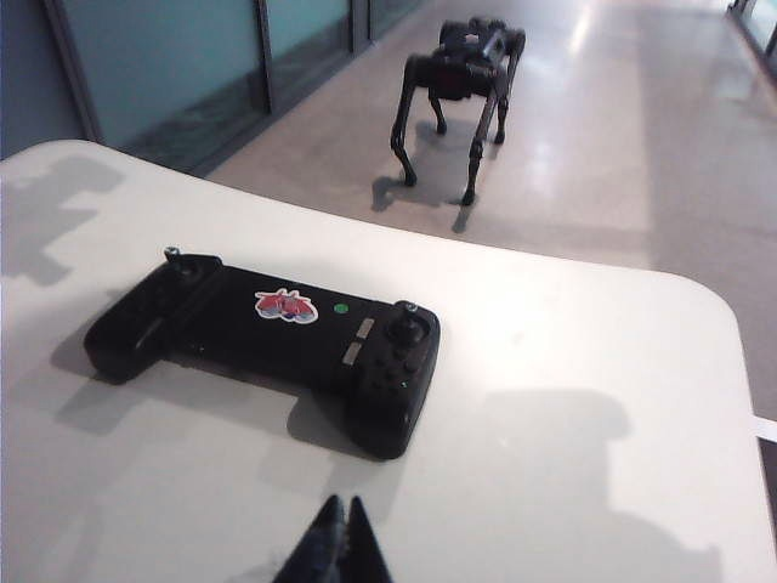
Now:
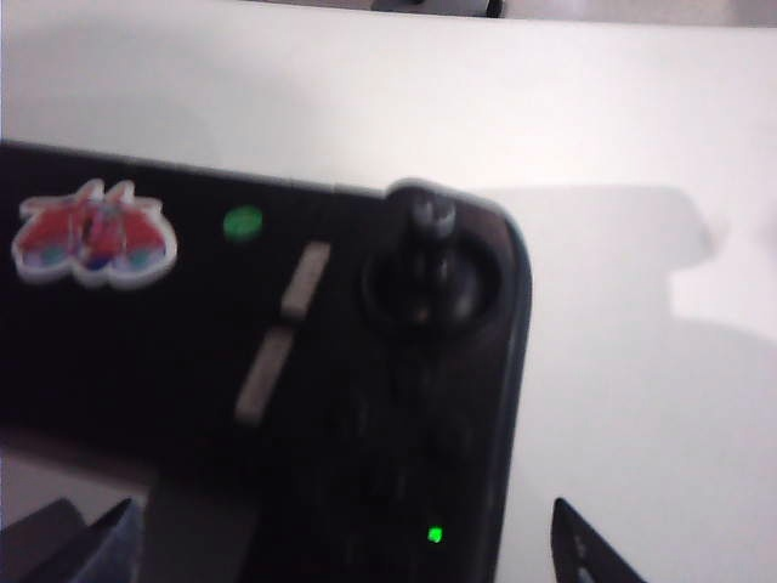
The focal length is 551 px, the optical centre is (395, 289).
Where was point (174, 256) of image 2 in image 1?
[317, 316]
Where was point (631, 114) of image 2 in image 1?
[496, 287]
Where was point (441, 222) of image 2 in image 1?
[412, 310]
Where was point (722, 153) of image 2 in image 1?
[529, 306]
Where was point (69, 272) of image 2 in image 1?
[279, 317]
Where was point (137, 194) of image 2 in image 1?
[300, 295]
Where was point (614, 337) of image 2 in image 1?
[473, 365]
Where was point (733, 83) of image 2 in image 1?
[542, 279]
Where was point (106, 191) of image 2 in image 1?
[288, 292]
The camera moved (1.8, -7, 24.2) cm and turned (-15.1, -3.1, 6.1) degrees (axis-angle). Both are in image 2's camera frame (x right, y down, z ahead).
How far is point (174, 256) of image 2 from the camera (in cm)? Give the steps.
In image 1: (317, 316)
Lens distortion: small
Without the rotation = (317, 316) rotated by (15.1, 3.1, -6.1) degrees = (342, 176)
Disparity in x = 342 - 174 = 168 px
Pixels from centre = 342 - 395 = -53 px
Depth = (focal length * move right - pixels from centre * move ahead) / disparity = (551 * 1.8 - (-53) * 24.2) / 168 = (991.8 - (-1282.6)) / 168 = 2274.4 / 168 = 13.5 cm
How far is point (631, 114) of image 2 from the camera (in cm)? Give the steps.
In image 1: (496, 287)
Lens distortion: small
Without the rotation = (496, 287) rotated by (15.1, 3.1, -6.1) degrees = (523, 124)
Disparity in x = 523 - 631 = -108 px
Pixels from centre = 523 - 395 = 128 px
Depth = (focal length * move right - pixels from centre * move ahead) / disparity = (551 * 1.8 - 128 * 24.2) / (-108) = (991.8 - 3097.6) / (-108) = -2105.8 / (-108) = 19.5 cm
